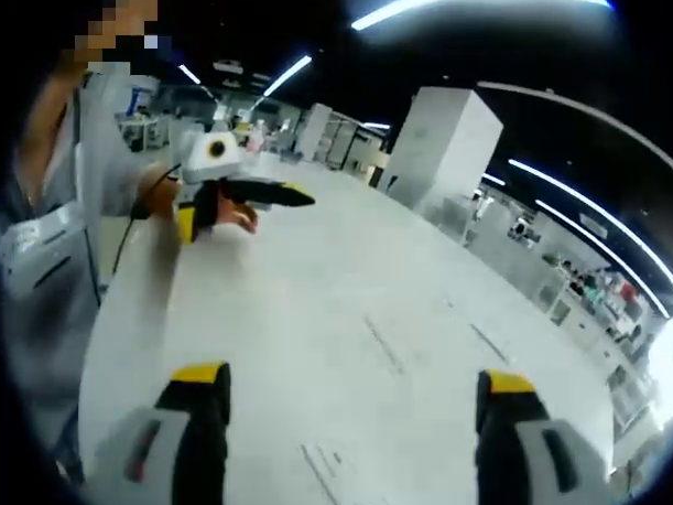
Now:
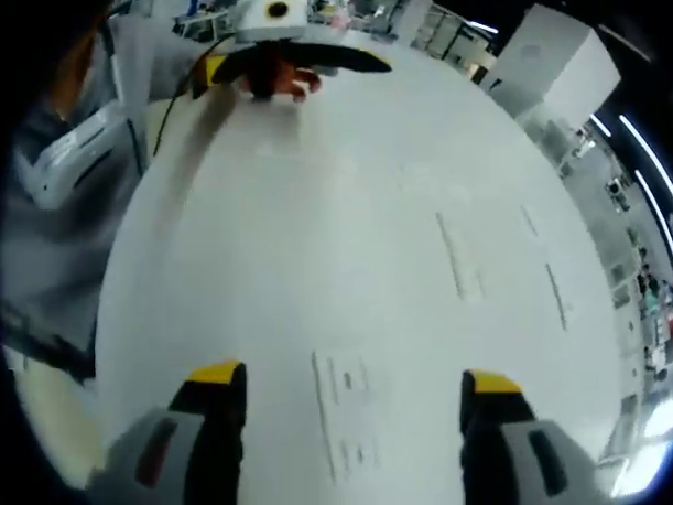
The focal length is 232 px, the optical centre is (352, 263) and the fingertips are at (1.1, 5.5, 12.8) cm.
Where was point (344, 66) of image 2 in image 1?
[275, 202]
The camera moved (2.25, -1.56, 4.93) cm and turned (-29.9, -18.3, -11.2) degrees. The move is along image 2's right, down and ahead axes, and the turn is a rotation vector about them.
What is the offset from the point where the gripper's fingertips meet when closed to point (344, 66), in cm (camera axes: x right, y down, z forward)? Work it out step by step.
In image 1: (275, 202)
Lens distortion: too large to triangulate
Depth ≈ 17.5 cm
Right of the camera ≈ -0.9 cm
Down from the camera ≈ -20.3 cm
Offset = (right, down, depth) - fingertips = (-0.9, -20.3, 17.5) - (1.1, 5.5, 12.8) = (-2.0, -25.8, 4.7) cm
If I closed now, would that point be between the fingertips? no
